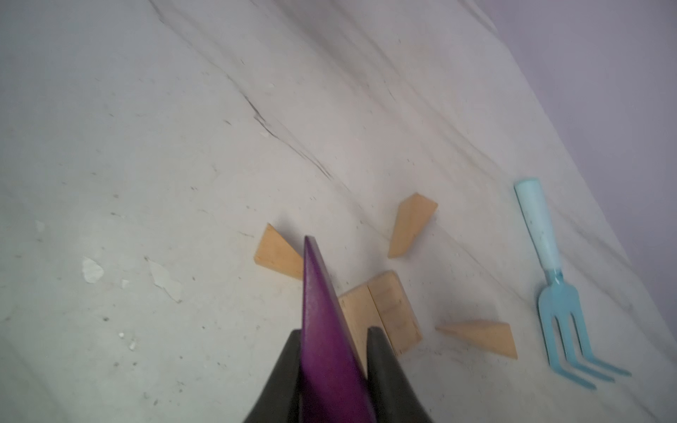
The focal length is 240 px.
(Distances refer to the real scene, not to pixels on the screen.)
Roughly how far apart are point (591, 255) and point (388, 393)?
433mm

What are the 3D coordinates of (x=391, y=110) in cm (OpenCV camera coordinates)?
(7.2, -11.6, 30.4)

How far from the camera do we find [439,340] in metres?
0.23

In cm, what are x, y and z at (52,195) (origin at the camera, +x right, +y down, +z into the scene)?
(-21.3, -0.9, 17.9)

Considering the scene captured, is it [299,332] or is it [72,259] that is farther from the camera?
[72,259]

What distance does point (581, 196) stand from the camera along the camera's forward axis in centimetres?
36.1

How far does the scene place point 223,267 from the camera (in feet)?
0.65

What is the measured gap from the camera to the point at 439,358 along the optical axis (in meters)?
0.23

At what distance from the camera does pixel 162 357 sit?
0.552 ft

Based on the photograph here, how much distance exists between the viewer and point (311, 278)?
0.272 feet

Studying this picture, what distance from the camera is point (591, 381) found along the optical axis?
0.872 ft

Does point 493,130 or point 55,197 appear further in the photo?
point 493,130

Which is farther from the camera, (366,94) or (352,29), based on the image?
(352,29)

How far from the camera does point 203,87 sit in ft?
0.79

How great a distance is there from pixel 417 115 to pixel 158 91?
11.47 inches

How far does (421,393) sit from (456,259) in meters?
0.13

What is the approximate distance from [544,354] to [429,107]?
0.30 meters

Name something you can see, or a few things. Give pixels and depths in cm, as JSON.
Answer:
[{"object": "purple wedge", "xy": [321, 321], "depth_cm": 7.9}]
